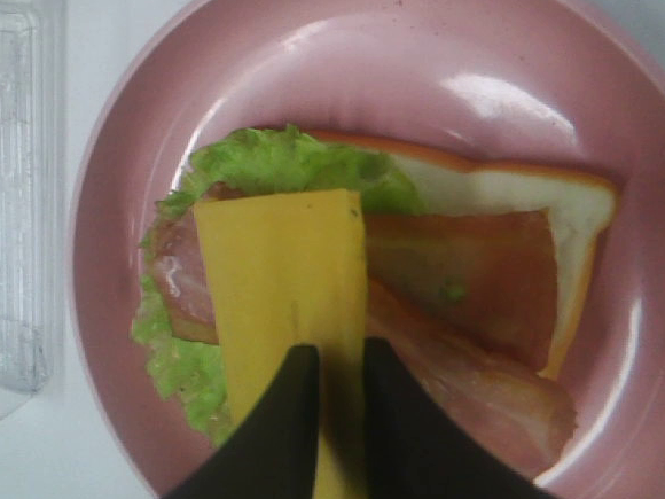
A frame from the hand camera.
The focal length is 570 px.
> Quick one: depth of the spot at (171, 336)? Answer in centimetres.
20.0 cm.
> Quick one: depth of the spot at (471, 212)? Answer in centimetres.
15.7 cm.
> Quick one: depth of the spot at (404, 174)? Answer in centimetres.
16.1 cm.
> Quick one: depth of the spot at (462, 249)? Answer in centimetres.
15.2 cm.
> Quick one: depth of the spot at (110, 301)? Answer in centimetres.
21.2 cm.
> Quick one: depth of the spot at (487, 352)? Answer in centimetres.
15.2 cm.
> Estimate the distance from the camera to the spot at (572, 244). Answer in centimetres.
15.2 cm.
